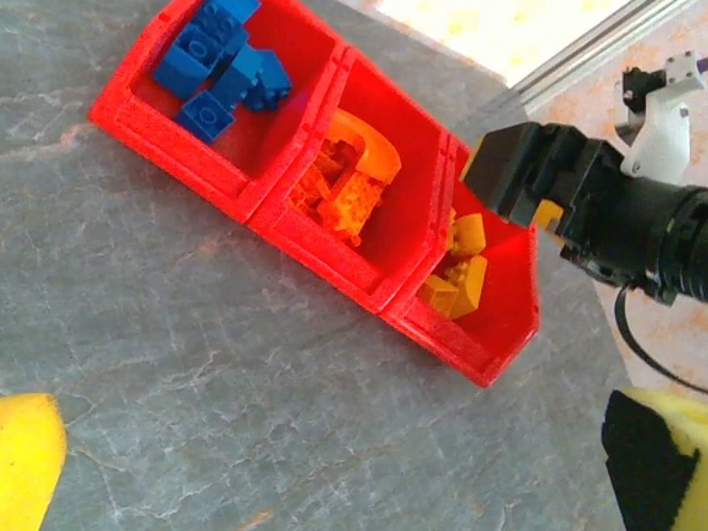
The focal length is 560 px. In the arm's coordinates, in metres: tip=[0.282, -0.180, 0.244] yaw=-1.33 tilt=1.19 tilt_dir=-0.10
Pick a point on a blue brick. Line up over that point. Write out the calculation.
Blue brick: pixel (237, 79)
Going straight down, the gripper lands at: (2, 529)
Offset right in the picture ≈ 0.058 m
Offset up in the picture ≈ 0.291 m
Picture right, in the arm's axes = (cos(yaw), sin(yaw)) = (cos(-1.33), sin(-1.33)) = (0.238, -0.971)
Picture up, in the arm's axes = (-sin(yaw), cos(yaw)) = (0.971, 0.238)
Move = offset right × picture right + offset up × picture up = 0.058 × (0.238, -0.971) + 0.291 × (0.971, 0.238) = (0.296, 0.013) m
New position = tip + move = (0.282, -0.180) + (0.296, 0.013) = (0.578, -0.167) m
Distance to move = √(0.296² + 0.013²) = 0.296 m
Lined up before moving (within 0.02 m)? 0.296 ≥ 0.02, so no
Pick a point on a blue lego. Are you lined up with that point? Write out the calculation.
Blue lego: pixel (203, 114)
Going straight down, the gripper lands at: (2, 529)
Offset right in the picture ≈ 0.047 m
Offset up in the picture ≈ 0.267 m
Picture right, in the arm's axes = (cos(yaw), sin(yaw)) = (cos(-1.33), sin(-1.33)) = (0.238, -0.971)
Picture up, in the arm's axes = (-sin(yaw), cos(yaw)) = (0.971, 0.238)
Move = offset right × picture right + offset up × picture up = 0.047 × (0.238, -0.971) + 0.267 × (0.971, 0.238) = (0.270, 0.018) m
New position = tip + move = (0.282, -0.180) + (0.270, 0.018) = (0.552, -0.162) m
Distance to move = √(0.270² + 0.018²) = 0.271 m
Lined up (within 0.02 m)? 0.271 ≥ 0.02, so no
